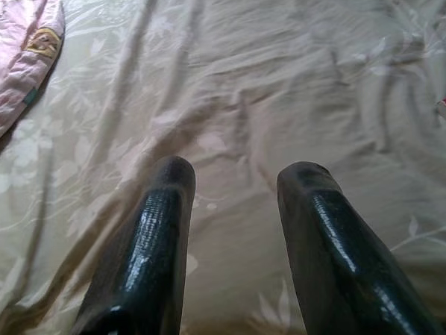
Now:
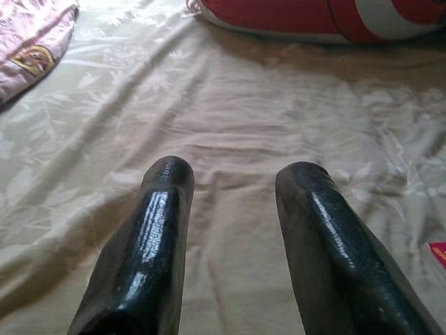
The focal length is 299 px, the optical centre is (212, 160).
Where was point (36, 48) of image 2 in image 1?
[40, 31]
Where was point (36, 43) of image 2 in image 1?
[38, 26]
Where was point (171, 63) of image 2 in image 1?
[165, 3]
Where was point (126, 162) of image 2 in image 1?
[161, 106]
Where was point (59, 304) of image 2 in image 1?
hidden
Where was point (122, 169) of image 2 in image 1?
[160, 113]
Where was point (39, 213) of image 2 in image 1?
[108, 168]
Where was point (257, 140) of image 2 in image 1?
[270, 51]
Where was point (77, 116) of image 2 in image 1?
[102, 82]
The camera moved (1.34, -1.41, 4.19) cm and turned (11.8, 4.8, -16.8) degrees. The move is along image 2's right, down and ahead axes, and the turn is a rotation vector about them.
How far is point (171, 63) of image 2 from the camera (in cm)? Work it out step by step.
In image 1: (165, 3)
Lens distortion: small
With the camera's turn undone = (165, 3) rotated by (-11.8, -4.8, 16.8) degrees = (180, 63)
Disparity in x = 180 − 171 = 9 px, too small to triangulate
Depth ≈ 54.5 cm
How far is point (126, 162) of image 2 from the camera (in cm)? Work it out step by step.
In image 1: (161, 106)
Lens distortion: small
With the camera's turn undone = (161, 106) rotated by (-11.8, -4.8, 16.8) degrees = (145, 151)
Disparity in x = 145 − 126 = 19 px
Pixels from centre = 145 − 212 = -67 px
Depth = (focal length × move right − pixels from centre × move ahead) / disparity = (299 × 1.34 − (-67) × 4.19) / 19 = (400.66 − (-280.73)) / 19 = 681.39 / 19 = 35.9 cm
